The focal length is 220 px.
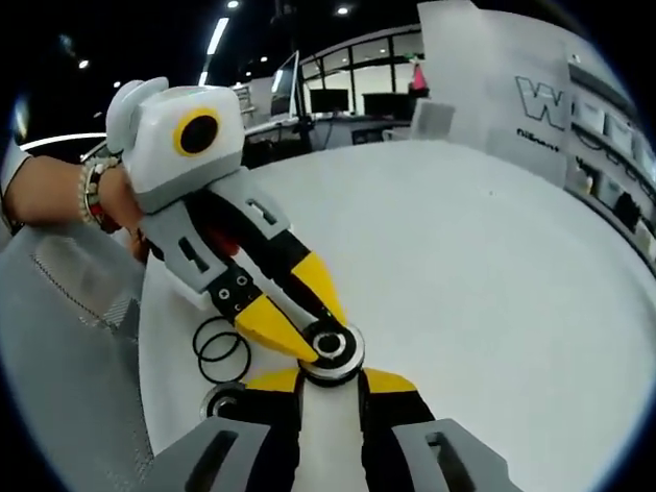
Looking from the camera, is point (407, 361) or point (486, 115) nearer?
point (407, 361)

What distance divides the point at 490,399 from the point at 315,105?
2842 millimetres

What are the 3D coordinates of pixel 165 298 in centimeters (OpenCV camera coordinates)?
(-17.2, 5.2, 18.1)

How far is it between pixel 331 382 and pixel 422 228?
0.670 ft

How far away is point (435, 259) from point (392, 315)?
85 millimetres

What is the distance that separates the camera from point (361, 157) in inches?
21.21

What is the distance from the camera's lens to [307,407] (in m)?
0.103

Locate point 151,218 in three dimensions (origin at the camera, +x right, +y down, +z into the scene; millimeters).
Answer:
(-99, -18, 94)

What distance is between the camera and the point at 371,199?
31.9 cm

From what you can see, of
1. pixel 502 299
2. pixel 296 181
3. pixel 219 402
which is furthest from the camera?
pixel 296 181

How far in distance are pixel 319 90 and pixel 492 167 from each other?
238.3 centimetres

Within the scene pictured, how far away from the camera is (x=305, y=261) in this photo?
12.6 cm

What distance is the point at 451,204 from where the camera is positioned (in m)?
0.300

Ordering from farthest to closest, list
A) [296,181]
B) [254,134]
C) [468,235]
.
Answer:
[254,134] → [296,181] → [468,235]

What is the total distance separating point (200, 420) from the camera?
0.295 ft

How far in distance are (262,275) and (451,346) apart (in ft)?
0.564

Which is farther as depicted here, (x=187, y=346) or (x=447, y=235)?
(x=447, y=235)

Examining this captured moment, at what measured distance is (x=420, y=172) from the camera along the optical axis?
43.0 centimetres

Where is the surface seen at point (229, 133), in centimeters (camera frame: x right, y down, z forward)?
(-5.4, -6.3, 10.2)

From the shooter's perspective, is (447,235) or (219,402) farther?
(447,235)

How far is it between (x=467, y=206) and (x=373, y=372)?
0.310 metres

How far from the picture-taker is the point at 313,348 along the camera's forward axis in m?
0.116

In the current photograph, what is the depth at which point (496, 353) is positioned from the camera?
0.111 m
